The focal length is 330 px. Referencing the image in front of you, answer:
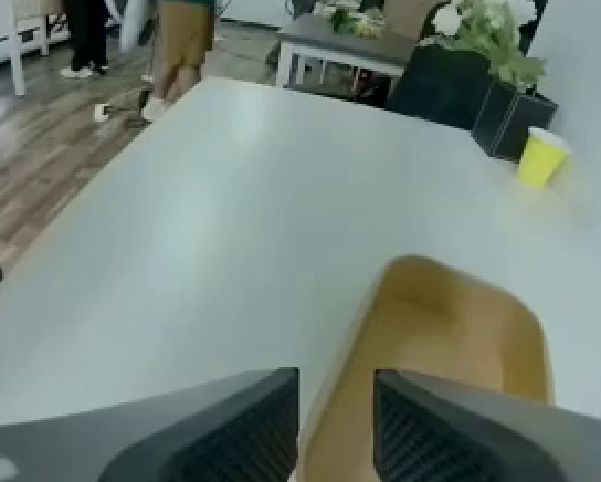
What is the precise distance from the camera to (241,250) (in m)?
0.252

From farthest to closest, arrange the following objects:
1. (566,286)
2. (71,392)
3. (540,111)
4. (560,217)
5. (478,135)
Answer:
(478,135), (540,111), (560,217), (566,286), (71,392)

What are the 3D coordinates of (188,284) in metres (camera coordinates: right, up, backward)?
(-0.075, -0.029, -0.222)

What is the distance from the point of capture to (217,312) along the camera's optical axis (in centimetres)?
21.0

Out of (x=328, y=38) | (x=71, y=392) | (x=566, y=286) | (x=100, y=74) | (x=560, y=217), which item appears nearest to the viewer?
(x=71, y=392)

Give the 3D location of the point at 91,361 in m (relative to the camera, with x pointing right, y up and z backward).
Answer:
(-0.117, -0.068, -0.172)

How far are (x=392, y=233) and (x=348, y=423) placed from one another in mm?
172

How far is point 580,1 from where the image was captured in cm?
37.4

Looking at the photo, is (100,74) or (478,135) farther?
(100,74)

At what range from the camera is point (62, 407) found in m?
0.150

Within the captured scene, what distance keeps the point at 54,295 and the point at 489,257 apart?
0.351 metres

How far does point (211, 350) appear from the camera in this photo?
191 mm

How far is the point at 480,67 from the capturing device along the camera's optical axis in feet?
2.475

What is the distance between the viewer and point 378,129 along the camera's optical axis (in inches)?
18.62

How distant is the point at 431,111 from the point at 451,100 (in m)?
0.074

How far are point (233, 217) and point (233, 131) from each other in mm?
161

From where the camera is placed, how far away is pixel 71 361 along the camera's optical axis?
0.169 meters

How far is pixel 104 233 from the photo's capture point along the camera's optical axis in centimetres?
24.0

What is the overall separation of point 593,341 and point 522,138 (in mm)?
351

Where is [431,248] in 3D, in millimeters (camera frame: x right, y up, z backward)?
(118, -8, -287)

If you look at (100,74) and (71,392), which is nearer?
(71,392)

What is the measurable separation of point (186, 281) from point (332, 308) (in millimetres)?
99

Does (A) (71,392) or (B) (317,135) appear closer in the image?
(A) (71,392)
